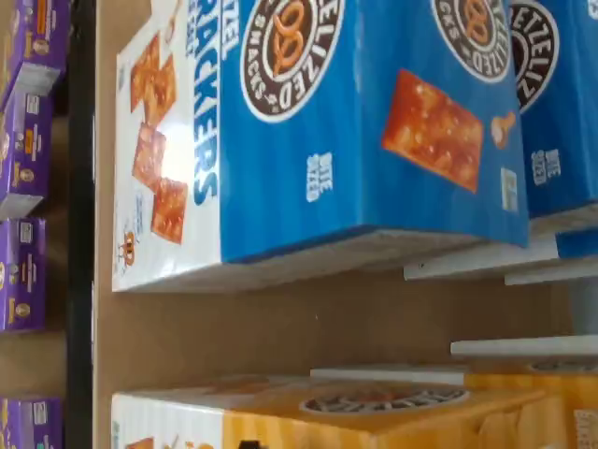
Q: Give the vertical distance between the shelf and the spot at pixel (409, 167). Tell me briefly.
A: The spot at pixel (409, 167) is 21.7 cm above the shelf.
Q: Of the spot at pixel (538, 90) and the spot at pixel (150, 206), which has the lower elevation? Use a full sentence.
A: Of the spot at pixel (538, 90) and the spot at pixel (150, 206), the spot at pixel (150, 206) is lower.
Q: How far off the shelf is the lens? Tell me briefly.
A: The lens's height over the shelf is 31.9 cm.
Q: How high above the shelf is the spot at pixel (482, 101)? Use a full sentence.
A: Relative to the shelf, the height of the spot at pixel (482, 101) is 21.8 cm.
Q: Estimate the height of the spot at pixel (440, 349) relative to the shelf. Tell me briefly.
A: The spot at pixel (440, 349) is 0.0 cm above the shelf.
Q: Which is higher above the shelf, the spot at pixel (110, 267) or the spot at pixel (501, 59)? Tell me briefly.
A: The one that's higher is the spot at pixel (501, 59).
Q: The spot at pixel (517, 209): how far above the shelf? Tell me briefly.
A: The spot at pixel (517, 209) is 21.6 cm above the shelf.
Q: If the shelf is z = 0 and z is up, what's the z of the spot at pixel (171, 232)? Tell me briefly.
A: The spot at pixel (171, 232) is 8.8 cm above the shelf.
